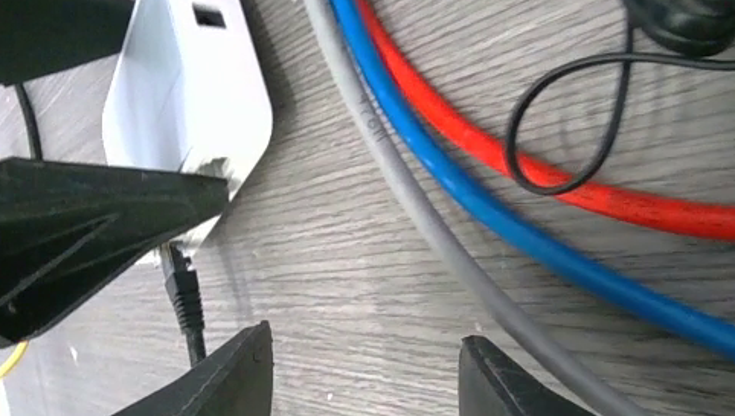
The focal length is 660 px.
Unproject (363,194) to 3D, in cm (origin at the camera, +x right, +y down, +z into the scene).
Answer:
(-0.1, -0.4, 19.0)

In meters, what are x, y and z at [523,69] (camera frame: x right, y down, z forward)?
(0.033, -0.029, 0.143)

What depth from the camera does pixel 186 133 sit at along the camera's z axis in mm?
197

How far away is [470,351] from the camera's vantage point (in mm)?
124

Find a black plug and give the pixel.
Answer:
[183,300]

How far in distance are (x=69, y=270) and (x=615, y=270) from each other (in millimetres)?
155

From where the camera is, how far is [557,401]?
96mm

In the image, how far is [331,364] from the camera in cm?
21.5

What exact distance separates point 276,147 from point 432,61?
7.5 cm

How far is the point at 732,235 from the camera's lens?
0.111 m

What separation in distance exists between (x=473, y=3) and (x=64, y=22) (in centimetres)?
14.6

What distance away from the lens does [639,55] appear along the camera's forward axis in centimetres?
11.5

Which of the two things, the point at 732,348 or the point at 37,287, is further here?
the point at 37,287

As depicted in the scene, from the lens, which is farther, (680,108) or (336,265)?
(336,265)

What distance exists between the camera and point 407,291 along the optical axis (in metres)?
0.182

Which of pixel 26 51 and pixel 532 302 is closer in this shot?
pixel 532 302

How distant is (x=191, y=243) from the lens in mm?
254

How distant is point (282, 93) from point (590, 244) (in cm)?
11.4
